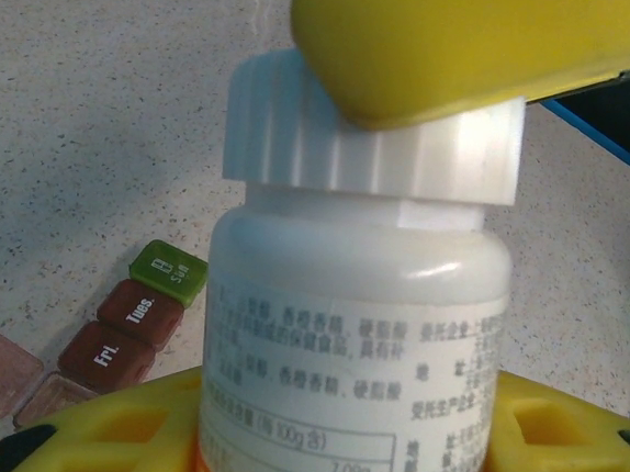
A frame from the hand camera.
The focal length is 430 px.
which nearer the white bottle at <358, 304> or the surface at <114, 384> = white bottle at <358, 304>
the surface at <451, 260> depth value (centimetres) = 5.2
far object the surface at <97, 355> vs the surface at <215, 172> = surface at <215, 172>
estimated depth of the surface at <418, 340> (centimetres) = 5.0
